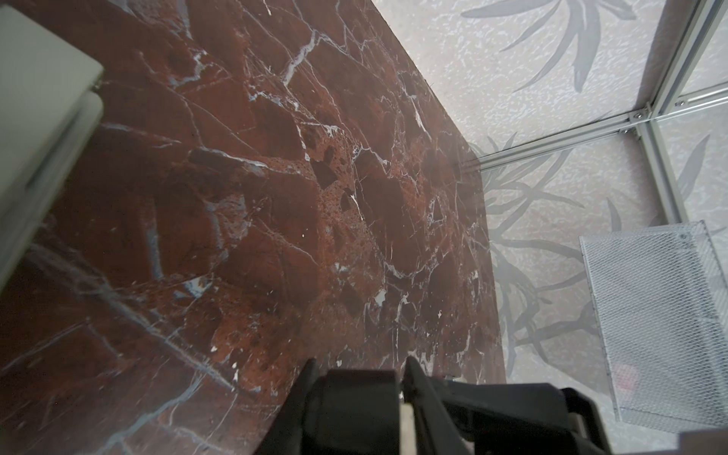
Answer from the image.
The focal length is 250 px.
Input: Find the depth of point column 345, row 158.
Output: Maybe 25.4cm.
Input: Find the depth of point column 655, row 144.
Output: Maybe 58.0cm.
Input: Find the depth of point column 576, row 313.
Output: Maybe 63.2cm.
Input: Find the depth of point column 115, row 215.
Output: Maybe 11.4cm.
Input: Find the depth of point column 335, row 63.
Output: Maybe 26.4cm.
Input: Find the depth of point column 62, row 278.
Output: Maybe 10.0cm.
